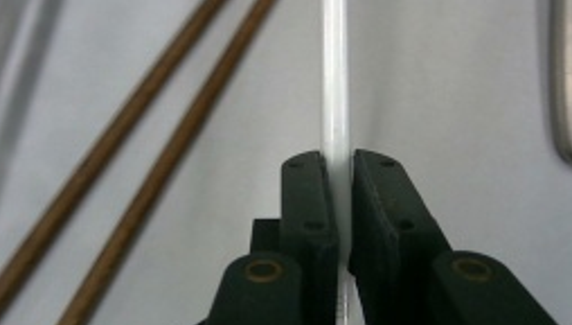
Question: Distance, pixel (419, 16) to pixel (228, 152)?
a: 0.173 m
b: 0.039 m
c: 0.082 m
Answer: c

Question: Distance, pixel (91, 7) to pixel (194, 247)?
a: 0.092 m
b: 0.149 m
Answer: a

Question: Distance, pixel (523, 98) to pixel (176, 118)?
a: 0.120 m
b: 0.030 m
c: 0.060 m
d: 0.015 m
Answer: a

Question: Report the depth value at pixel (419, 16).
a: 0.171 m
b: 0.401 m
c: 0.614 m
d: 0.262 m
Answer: a

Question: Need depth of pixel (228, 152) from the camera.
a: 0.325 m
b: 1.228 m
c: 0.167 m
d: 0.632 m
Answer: c

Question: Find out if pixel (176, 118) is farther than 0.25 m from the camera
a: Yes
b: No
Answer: b

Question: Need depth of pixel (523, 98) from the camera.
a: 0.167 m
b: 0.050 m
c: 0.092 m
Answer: a

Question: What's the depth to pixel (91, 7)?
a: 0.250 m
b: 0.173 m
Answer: b

